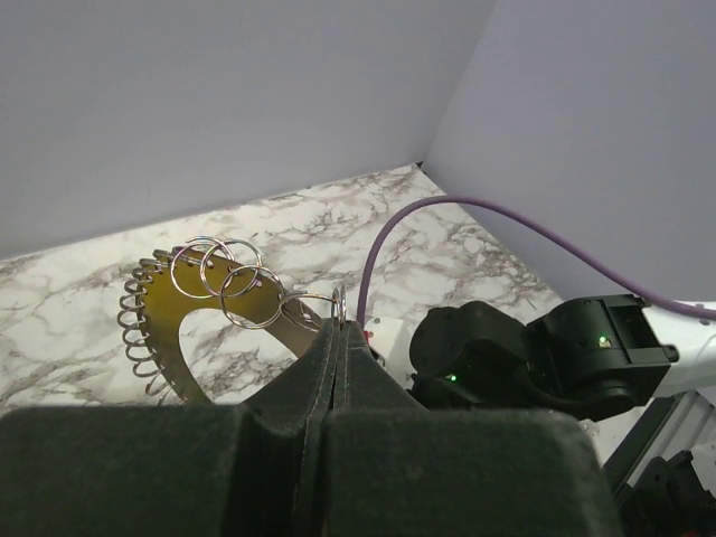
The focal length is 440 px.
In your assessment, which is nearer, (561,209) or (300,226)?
(300,226)

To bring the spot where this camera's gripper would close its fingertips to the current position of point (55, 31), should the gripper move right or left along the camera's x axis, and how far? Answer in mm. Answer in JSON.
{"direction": "left", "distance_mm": 317}

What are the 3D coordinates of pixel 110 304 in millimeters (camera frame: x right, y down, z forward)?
(-350, 43, 606)

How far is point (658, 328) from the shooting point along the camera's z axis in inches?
12.40

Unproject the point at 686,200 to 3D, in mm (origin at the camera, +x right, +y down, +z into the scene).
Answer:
(543, -122, 723)

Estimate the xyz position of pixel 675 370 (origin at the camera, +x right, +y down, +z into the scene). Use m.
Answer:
(0.220, 0.068, 0.303)

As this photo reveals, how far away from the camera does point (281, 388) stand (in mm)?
86

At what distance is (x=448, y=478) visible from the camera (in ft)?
0.099

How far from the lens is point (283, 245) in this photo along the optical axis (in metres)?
0.776

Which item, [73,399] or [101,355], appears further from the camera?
[101,355]

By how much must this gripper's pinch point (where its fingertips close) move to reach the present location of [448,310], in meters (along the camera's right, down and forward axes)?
(0.074, 0.010, 0.191)

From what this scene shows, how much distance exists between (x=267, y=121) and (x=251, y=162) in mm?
81

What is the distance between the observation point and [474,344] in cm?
31.0

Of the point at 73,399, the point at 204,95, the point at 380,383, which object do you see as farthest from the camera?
the point at 204,95

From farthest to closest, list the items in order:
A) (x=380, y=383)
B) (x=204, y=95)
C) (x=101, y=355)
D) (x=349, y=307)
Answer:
(x=349, y=307), (x=204, y=95), (x=101, y=355), (x=380, y=383)

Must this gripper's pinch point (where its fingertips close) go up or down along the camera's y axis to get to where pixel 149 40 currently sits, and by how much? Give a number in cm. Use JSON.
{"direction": "up", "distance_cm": 29.9}

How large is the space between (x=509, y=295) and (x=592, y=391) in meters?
0.567

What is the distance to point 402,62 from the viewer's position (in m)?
0.813

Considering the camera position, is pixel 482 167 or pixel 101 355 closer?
pixel 101 355

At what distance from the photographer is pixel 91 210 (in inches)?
25.12

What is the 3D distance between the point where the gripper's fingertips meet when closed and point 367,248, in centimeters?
68.7

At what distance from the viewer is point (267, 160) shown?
78.5 centimetres

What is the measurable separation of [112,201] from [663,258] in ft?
3.032

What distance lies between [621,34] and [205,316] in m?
0.806

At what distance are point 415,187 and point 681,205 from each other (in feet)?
1.683

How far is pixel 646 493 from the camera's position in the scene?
24.17 inches

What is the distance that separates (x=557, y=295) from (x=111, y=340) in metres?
0.805
